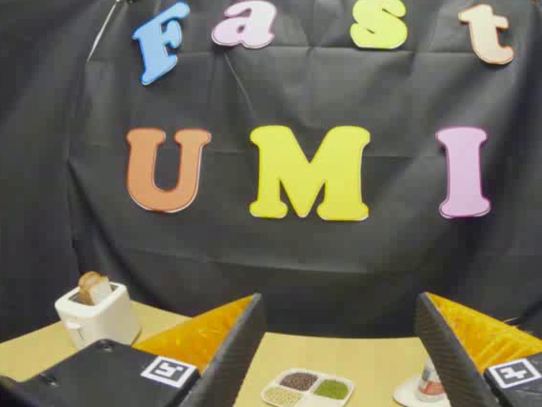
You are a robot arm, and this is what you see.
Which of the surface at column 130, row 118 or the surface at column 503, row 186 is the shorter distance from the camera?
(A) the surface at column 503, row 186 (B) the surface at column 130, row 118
(A)
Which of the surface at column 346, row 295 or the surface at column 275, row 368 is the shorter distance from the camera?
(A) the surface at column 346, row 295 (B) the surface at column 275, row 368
(B)
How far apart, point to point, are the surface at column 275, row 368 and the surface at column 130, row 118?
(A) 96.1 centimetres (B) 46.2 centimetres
(A)
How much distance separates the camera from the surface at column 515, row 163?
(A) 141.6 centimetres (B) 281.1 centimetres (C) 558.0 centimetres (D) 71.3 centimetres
(D)
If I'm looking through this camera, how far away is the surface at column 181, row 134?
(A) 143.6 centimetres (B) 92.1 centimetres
(B)
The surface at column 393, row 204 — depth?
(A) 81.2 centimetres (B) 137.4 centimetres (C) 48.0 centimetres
(A)
